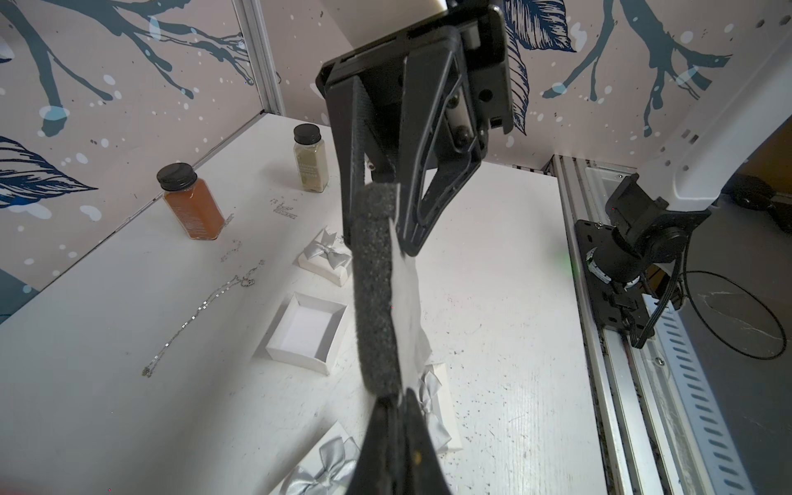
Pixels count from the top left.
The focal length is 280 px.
If a pointer moved straight across the picture from left to right, would it pass the amber jar near x=191, y=201 before the pale jar near x=311, y=159? yes
If the amber jar near x=191, y=201 rolls and bumps the pale jar near x=311, y=159, does the pale jar near x=311, y=159 get pushed left or right as the camera sees it? right
